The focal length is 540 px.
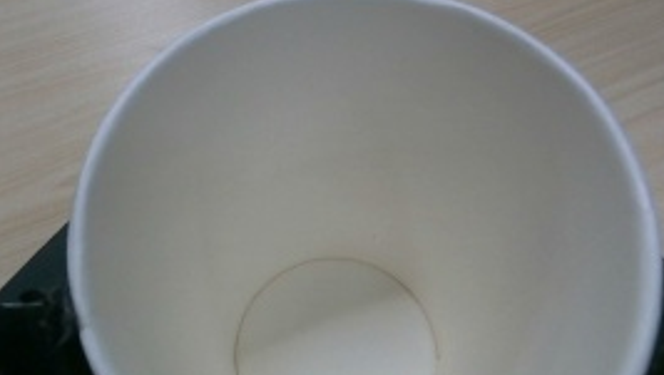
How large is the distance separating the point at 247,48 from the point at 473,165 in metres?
0.043

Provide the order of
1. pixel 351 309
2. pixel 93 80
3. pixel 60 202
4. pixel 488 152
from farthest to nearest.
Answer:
1. pixel 93 80
2. pixel 60 202
3. pixel 351 309
4. pixel 488 152

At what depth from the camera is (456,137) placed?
95 millimetres

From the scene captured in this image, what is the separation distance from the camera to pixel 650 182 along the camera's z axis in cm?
19.7

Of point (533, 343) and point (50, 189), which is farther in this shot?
point (50, 189)

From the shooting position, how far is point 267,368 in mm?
146

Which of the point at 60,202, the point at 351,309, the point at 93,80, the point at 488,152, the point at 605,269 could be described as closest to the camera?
the point at 605,269

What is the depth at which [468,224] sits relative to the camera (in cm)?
10.4

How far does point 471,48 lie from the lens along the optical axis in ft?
0.273

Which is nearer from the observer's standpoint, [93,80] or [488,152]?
[488,152]

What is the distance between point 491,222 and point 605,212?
0.085ft

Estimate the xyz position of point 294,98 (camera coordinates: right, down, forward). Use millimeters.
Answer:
(-7, -16, 95)

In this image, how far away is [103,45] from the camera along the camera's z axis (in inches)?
10.18

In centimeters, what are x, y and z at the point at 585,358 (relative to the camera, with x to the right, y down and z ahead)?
(3.1, 2.1, 6.8)

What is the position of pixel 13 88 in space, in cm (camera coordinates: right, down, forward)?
(-15.2, -4.8, 24.5)

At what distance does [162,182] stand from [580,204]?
0.202ft

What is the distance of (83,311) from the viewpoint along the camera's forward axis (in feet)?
0.203

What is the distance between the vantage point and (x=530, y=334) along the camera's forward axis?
0.084 metres

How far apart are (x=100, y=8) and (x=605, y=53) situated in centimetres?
24.2

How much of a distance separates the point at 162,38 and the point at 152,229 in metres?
0.200

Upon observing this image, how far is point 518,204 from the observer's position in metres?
0.090

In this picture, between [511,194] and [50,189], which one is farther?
[50,189]
